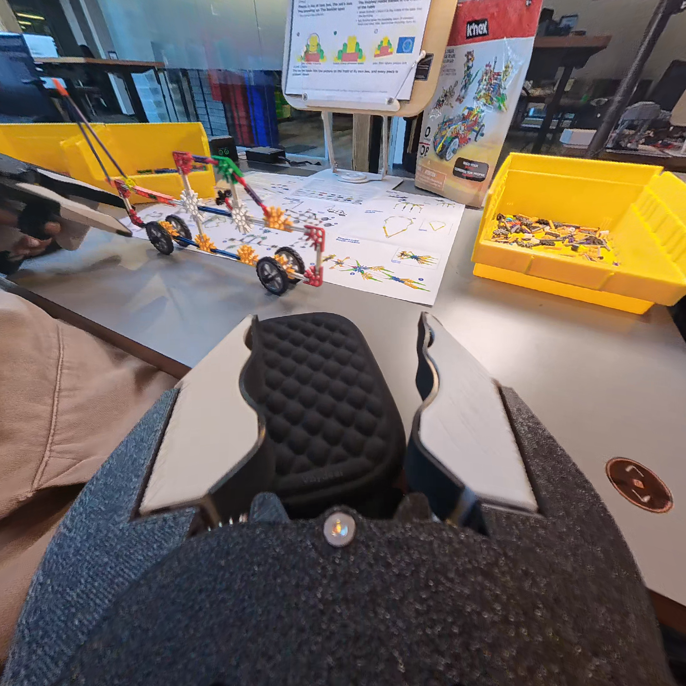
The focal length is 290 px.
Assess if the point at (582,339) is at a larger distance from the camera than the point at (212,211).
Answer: no
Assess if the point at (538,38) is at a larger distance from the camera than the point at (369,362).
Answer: yes
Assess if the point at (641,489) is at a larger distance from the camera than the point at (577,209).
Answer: no
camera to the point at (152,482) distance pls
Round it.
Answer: 0.06 m
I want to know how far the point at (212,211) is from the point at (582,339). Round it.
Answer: 0.45 m
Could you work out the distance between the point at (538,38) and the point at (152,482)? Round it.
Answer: 1.95 m
